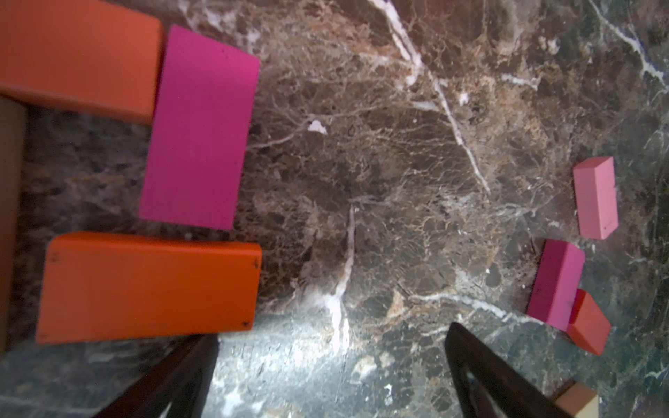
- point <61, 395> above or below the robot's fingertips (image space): below
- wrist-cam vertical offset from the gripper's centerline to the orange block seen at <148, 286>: 3.1 cm up
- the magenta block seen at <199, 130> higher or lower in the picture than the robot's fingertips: higher
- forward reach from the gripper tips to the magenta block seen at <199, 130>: 1.9 cm
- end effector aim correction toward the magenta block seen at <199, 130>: 4.4 cm left and 7.3 cm up
